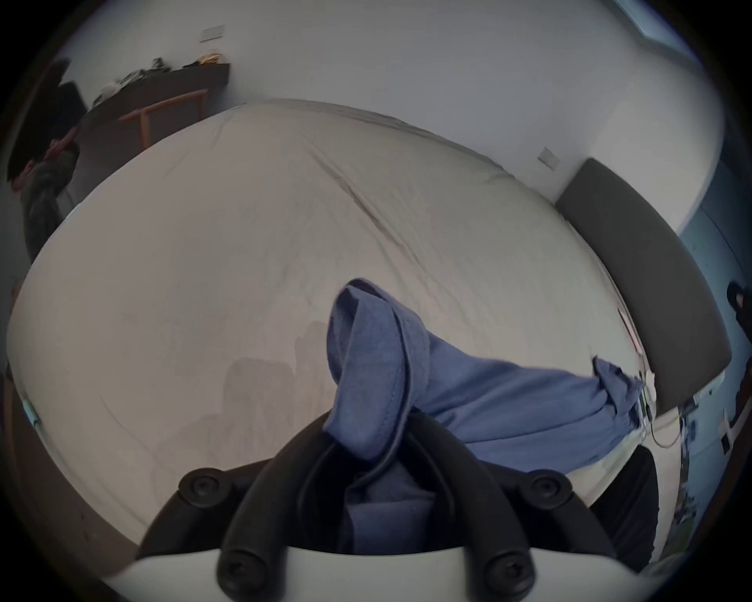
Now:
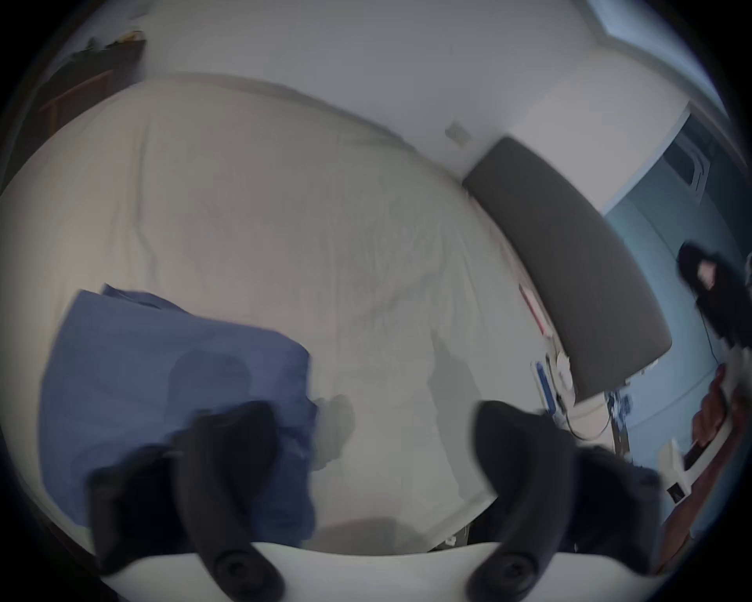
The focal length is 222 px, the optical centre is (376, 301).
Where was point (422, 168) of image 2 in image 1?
[530, 198]
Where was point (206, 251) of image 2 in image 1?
[488, 297]
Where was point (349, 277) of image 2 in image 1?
[553, 314]
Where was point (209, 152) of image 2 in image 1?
[418, 194]
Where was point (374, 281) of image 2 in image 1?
[562, 317]
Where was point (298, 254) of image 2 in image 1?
[529, 299]
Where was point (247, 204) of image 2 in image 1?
[484, 255]
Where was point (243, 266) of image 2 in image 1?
[512, 309]
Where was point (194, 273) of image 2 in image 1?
[491, 316]
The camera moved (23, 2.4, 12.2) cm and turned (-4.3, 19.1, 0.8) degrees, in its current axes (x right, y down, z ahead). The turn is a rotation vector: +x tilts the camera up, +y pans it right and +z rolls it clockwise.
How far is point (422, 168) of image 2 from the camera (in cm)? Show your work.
Match in image 1: (530, 198)
Lens distortion: too large to triangulate
Depth ≈ 90.5 cm
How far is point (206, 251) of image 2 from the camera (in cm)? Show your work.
Match in image 1: (488, 297)
Lens distortion: too large to triangulate
Depth ≈ 18.6 cm
